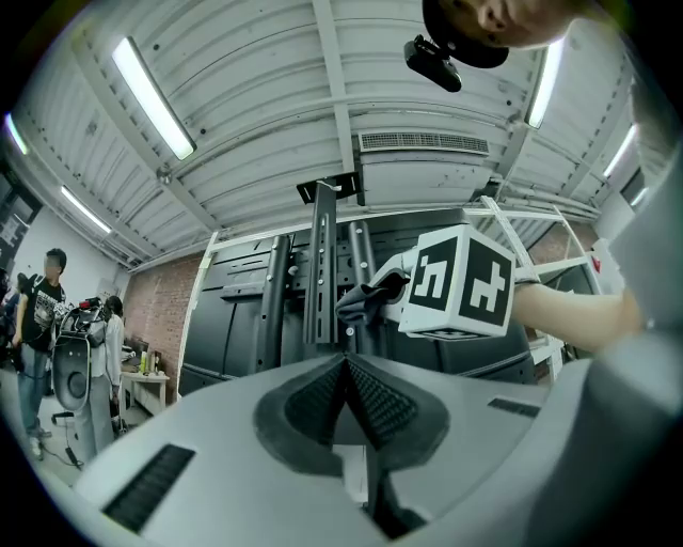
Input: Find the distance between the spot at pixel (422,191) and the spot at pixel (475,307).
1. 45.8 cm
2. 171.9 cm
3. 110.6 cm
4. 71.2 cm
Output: 2
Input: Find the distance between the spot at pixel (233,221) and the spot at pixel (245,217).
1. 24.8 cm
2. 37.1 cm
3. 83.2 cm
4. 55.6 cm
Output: 1
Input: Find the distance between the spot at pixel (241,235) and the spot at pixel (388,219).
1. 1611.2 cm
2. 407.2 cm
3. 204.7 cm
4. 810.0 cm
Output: 3
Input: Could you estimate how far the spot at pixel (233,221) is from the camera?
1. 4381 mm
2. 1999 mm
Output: 2
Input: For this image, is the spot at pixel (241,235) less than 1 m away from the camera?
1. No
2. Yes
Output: 1
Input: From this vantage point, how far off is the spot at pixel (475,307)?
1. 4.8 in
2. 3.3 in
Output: 2
